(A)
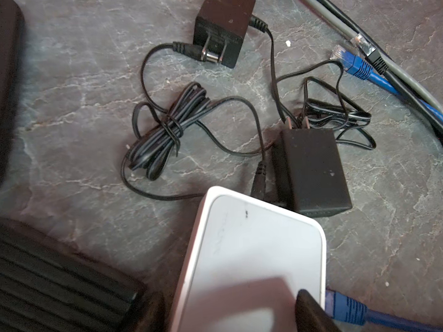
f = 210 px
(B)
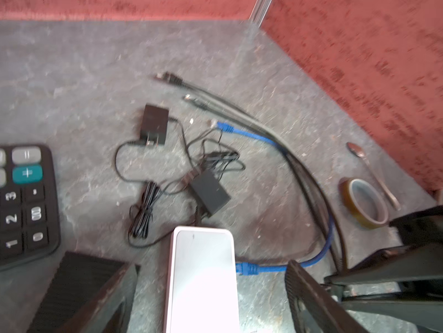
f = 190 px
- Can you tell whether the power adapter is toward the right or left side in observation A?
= right
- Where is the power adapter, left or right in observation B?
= left
